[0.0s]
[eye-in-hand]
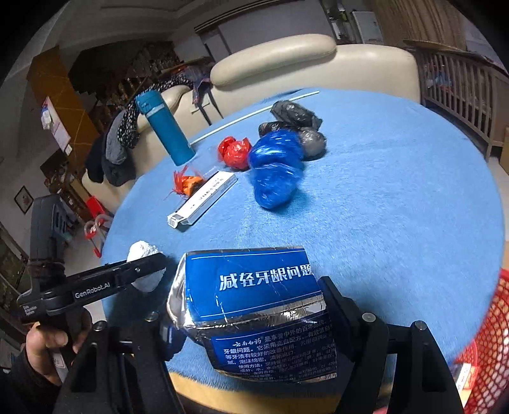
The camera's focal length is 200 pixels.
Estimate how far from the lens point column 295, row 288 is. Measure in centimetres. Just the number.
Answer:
8.9
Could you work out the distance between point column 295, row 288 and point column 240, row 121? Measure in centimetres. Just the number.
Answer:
62.0
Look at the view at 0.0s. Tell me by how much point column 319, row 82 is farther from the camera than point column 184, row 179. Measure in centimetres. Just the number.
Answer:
25.5
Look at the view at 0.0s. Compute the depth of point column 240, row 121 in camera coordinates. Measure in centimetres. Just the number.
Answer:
58.1
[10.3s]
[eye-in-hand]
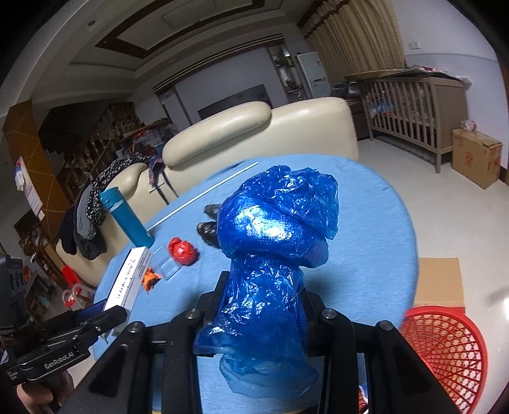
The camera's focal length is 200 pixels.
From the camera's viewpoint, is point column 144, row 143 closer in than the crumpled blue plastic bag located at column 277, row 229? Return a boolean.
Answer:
False
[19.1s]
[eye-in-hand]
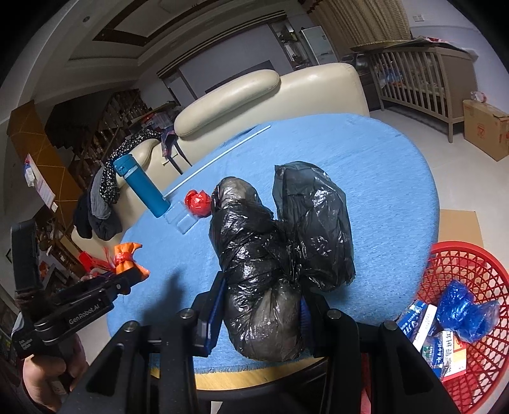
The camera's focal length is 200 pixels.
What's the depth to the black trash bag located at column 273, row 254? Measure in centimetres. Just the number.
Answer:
10.2
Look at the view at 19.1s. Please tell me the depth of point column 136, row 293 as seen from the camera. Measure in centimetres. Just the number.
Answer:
31.9
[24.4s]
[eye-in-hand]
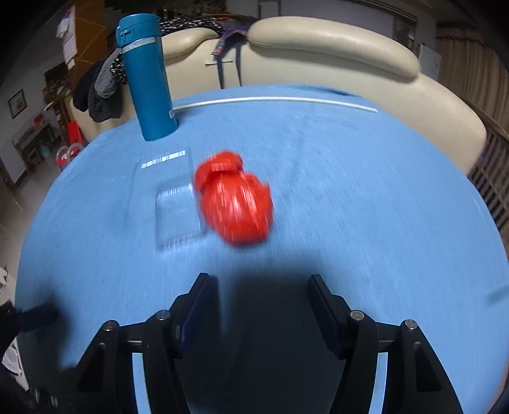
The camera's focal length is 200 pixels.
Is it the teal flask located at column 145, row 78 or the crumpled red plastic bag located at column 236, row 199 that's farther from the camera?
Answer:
teal flask
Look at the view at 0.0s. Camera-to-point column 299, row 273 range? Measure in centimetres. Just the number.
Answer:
9.7
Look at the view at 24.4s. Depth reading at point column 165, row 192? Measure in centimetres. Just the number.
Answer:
18.7
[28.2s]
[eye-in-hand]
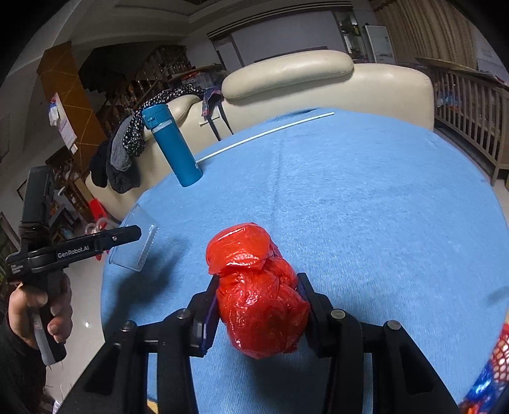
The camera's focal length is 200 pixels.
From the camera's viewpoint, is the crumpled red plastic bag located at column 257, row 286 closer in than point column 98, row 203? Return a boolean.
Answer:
True
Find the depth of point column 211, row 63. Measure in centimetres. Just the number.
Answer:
335.0
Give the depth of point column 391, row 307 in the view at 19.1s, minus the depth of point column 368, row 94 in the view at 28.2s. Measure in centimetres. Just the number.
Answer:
-38.2
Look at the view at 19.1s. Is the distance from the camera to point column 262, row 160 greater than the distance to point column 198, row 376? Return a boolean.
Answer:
True
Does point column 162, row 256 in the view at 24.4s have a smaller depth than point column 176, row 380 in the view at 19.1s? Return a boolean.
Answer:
False
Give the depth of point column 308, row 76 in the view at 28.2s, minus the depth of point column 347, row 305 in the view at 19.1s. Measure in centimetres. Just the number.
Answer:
36.9
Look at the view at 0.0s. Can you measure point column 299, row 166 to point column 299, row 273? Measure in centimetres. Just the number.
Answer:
16.5
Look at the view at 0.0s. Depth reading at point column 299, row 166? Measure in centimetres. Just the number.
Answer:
22.8
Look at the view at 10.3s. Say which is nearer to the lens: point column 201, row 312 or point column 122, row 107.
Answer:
point column 201, row 312
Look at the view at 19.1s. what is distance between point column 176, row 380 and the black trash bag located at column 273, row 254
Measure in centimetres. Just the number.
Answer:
7.6
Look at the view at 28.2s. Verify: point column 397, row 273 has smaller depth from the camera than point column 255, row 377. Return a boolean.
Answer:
False
